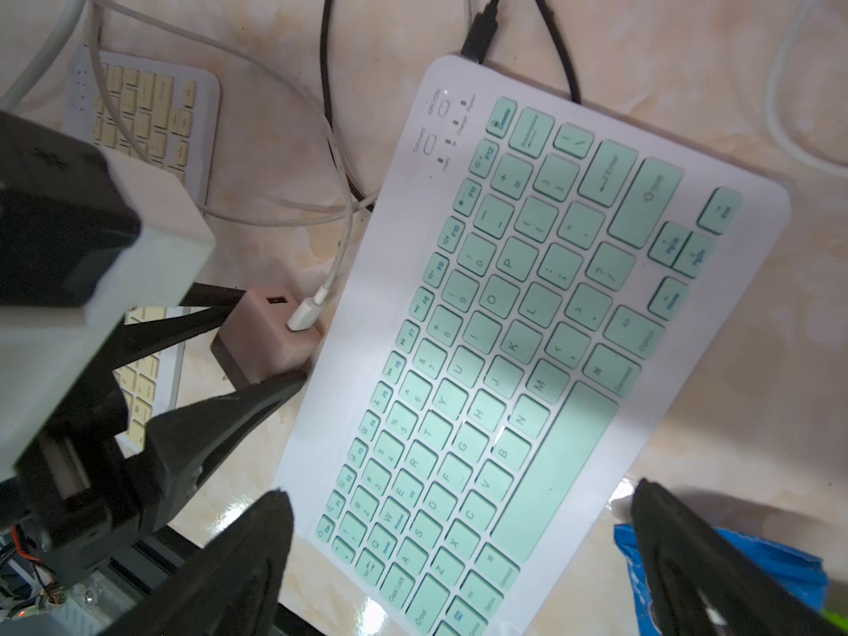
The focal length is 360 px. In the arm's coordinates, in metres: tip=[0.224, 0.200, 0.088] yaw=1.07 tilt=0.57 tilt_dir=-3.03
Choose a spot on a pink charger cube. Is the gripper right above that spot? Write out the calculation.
Pink charger cube: pixel (271, 336)
Going straight down, the gripper lands at: (514, 426)
Error right in the picture: about -0.120 m
Error up in the picture: about 0.034 m
Picture right, in the arm's axes = (cos(yaw), sin(yaw)) = (cos(1.07), sin(1.07)) = (0.480, 0.877)
Picture up, in the arm's axes = (-sin(yaw), cos(yaw)) = (-0.877, 0.480)
Move = error right * picture right + error up * picture up = -0.120 * (0.480, 0.877) + 0.034 * (-0.877, 0.480) = (-0.087, -0.089) m
Target = tip + move = (0.224, 0.200) + (-0.087, -0.089) = (0.137, 0.111) m
Distance to move = sqrt((-0.087)^2 + (-0.089)^2) = 0.124 m
Lined up (within 0.02 m)? 0.124 >= 0.02, so no
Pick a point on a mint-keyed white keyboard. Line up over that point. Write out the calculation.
Mint-keyed white keyboard: pixel (540, 329)
Going straight down, the gripper lands at: (514, 426)
Error right in the picture: about 0.012 m
Error up in the picture: about 0.041 m
Picture right, in the arm's axes = (cos(yaw), sin(yaw)) = (cos(1.07), sin(1.07)) = (0.480, 0.877)
Picture up, in the arm's axes = (-sin(yaw), cos(yaw)) = (-0.877, 0.480)
Move = error right * picture right + error up * picture up = 0.012 * (0.480, 0.877) + 0.041 * (-0.877, 0.480) = (-0.030, 0.030) m
Target = tip + move = (0.224, 0.200) + (-0.030, 0.030) = (0.194, 0.230) m
Distance to move = sqrt((-0.030)^2 + 0.030^2) = 0.042 m
Lined up already (within 0.02 m)? 0.042 >= 0.02, so no
